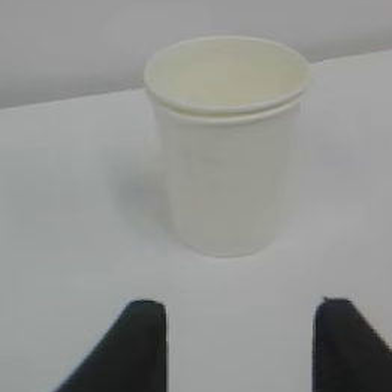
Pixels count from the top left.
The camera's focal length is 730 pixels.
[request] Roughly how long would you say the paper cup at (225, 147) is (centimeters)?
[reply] 10.5
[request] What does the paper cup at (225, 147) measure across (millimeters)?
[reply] 60
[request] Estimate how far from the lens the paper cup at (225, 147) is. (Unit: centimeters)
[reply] 30.5
